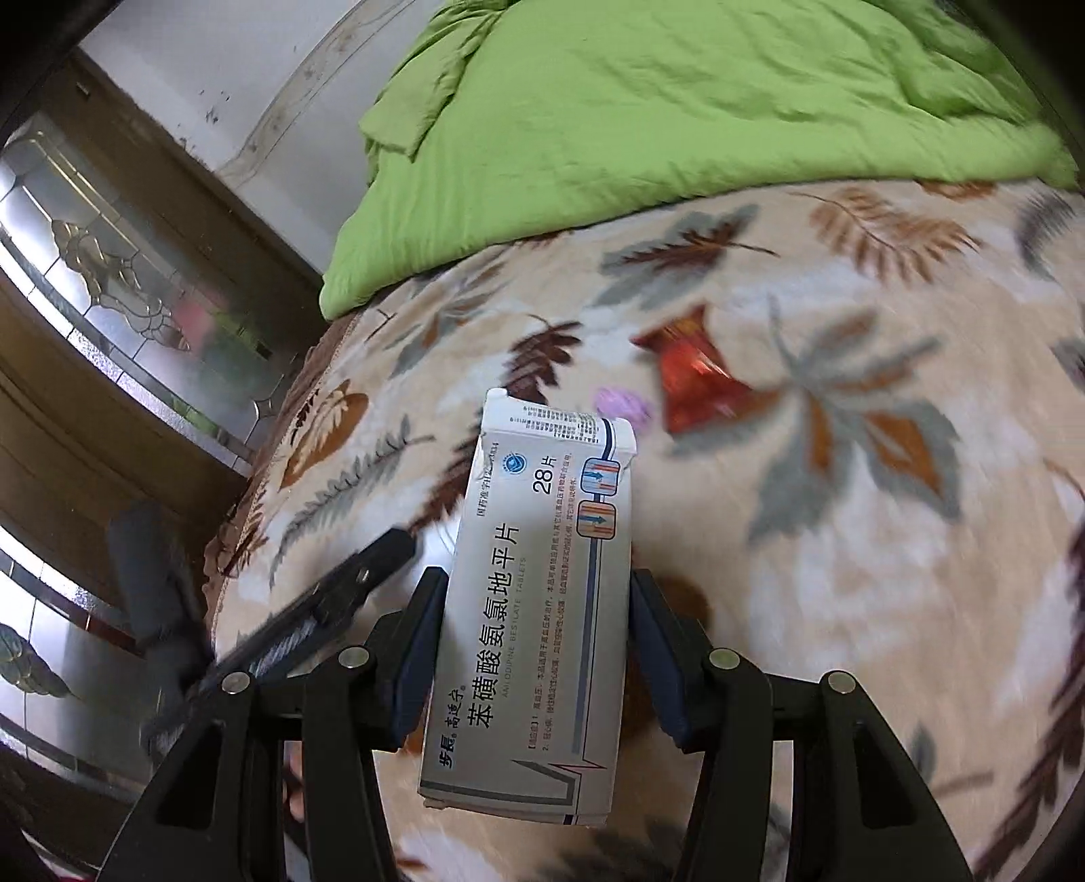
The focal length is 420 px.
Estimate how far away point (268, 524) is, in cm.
41.8
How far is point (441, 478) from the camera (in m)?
0.284
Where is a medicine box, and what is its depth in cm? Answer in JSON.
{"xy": [543, 611], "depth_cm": 10.7}
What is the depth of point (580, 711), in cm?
9.4
